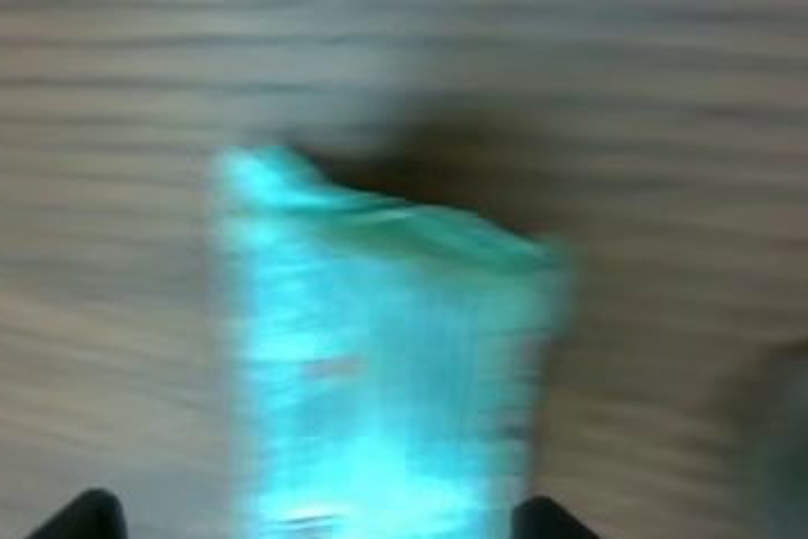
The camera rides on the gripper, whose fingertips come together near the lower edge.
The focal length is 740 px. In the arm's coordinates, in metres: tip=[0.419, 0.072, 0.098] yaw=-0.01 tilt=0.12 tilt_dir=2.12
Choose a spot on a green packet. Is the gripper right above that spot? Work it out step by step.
Green packet: pixel (390, 299)
Where the gripper would land: (344, 340)
Offset right in the image ≈ 0.009 m
Offset up in the image ≈ 0.008 m
Image right, in the arm's axes = (cos(yaw), sin(yaw)) = (cos(-0.01), sin(-0.01)) = (1.000, -0.010)
Image up, in the arm's axes = (-sin(yaw), cos(yaw)) = (0.010, 1.000)
Move = offset right × image right + offset up × image up = 0.009 × (1.000, -0.010) + 0.008 × (0.010, 1.000) = (0.009, 0.008) m
Target = tip + move = (0.419, 0.072) + (0.009, 0.008) = (0.428, 0.080) m
Length of the move = √(0.009² + 0.008²) = 0.012 m
Lined up (within 0.02 m)? 0.012 < 0.02, so yes
